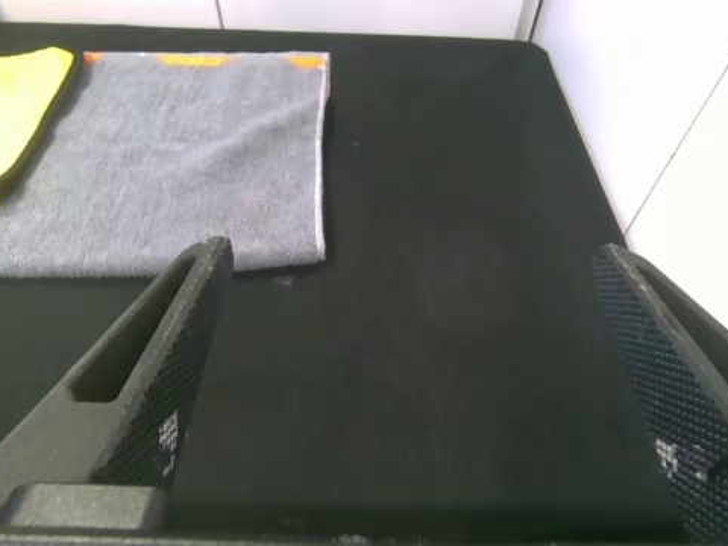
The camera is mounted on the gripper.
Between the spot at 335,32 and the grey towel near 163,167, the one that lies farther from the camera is the spot at 335,32.
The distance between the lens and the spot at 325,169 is 19 inches.
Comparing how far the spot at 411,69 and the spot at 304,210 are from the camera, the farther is the spot at 411,69.
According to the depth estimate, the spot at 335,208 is 18 inches from the camera.
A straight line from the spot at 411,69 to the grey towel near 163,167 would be 13 inches long.
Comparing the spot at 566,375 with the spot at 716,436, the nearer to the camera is the spot at 716,436.
